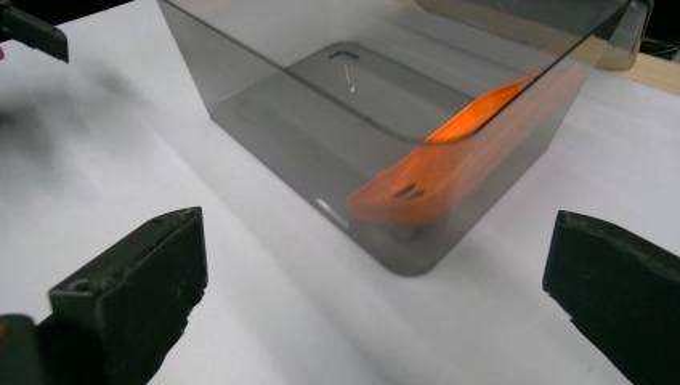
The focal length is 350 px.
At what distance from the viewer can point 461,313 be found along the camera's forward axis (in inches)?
6.85

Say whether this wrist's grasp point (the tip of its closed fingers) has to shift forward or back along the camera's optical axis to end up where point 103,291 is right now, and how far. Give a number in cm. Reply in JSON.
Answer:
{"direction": "back", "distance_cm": 5.8}

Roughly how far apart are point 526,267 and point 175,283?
17.9cm

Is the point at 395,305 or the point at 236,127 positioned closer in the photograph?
the point at 395,305

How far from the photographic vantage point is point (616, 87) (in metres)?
0.279

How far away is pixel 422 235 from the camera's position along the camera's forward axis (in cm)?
16.0

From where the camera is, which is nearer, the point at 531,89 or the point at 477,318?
the point at 531,89

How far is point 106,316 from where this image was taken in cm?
5.5

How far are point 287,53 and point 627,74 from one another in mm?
320

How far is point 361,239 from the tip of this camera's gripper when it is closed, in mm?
84

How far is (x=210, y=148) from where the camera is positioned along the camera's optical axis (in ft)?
0.874

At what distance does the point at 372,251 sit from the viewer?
0.629ft

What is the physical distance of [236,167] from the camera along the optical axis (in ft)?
0.823

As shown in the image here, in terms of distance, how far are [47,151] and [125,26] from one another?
0.732 feet

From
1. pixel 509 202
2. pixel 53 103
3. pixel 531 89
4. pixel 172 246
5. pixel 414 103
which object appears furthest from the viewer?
pixel 53 103

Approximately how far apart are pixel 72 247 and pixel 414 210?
0.697ft

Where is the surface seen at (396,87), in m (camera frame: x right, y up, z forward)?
(0.049, 0.090, 0.300)

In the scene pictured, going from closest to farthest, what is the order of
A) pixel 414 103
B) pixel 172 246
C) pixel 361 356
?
1. pixel 172 246
2. pixel 361 356
3. pixel 414 103

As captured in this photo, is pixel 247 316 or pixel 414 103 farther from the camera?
pixel 414 103

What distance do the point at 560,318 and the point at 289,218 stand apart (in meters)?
0.155

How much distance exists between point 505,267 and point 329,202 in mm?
102

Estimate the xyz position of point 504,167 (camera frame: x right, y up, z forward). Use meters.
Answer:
(0.083, 0.013, 0.176)

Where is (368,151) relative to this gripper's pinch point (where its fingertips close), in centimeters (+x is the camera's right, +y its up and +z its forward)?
(0.2, 2.3, 2.5)

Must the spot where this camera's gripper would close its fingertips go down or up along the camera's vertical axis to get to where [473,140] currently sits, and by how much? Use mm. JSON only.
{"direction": "up", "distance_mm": 24}

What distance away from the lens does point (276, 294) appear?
187 millimetres

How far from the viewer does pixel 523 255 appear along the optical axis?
19.2 cm

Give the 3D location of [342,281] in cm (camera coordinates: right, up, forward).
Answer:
(0.1, -4.8, 18.9)
